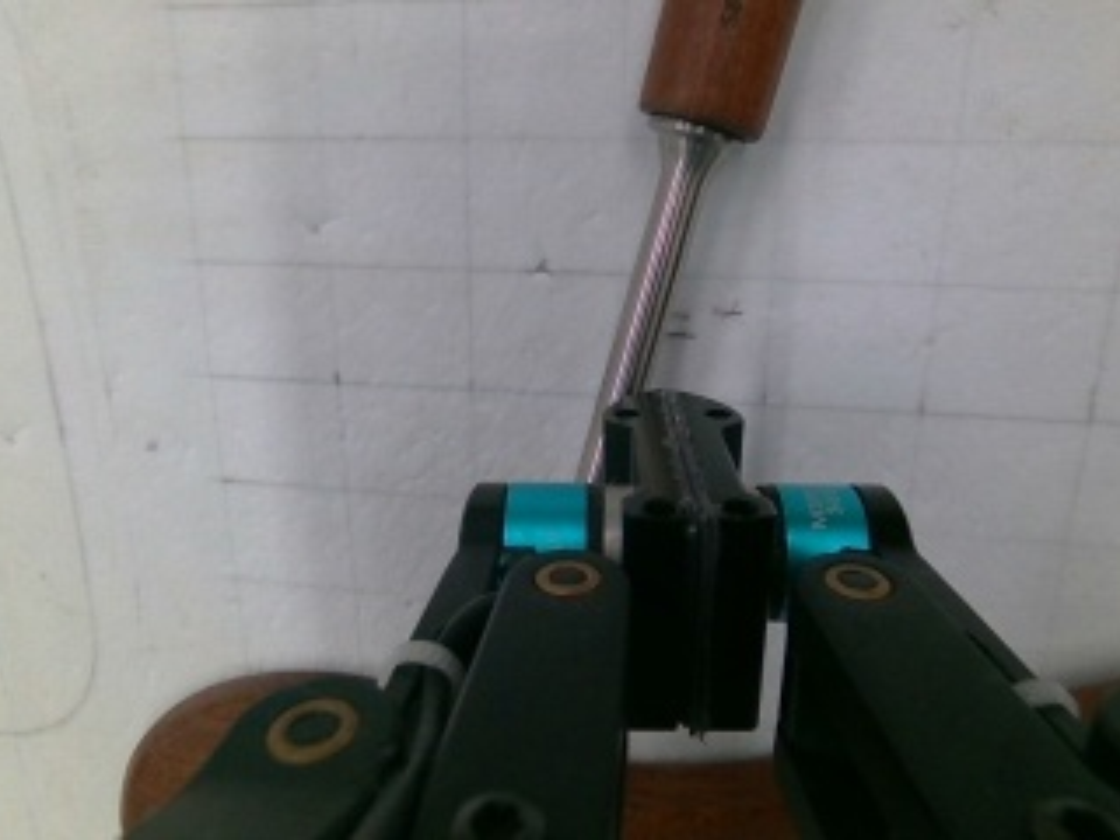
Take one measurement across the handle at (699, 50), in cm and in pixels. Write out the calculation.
True span ≈ 1.6 cm
Endpoints: (654, 38), (779, 73)
Span in pixels = √((779 - 654)² + (73 - 38)²) = 130 px
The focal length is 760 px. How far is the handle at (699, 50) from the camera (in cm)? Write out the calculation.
Depth = focal length × true span / span in pixels = 760 × 1.6 / 130 = 9.4 cm
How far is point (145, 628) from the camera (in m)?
0.15
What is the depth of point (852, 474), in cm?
12.0
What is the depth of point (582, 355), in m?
0.12
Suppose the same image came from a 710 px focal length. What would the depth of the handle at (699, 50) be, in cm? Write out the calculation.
Depth = focal length × true span / span in pixels = 710 × 1.6 / 130 = 8.7 cm
